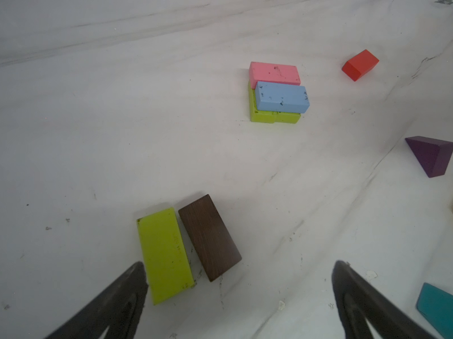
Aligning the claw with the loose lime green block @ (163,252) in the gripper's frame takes 2.3 inches to the left and 1.4 inches down.
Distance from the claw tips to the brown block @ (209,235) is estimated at 2.7 inches.
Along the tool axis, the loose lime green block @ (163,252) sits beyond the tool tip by 1.7 inches.
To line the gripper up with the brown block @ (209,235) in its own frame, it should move 0.9 inches to the left and 1.3 inches down.
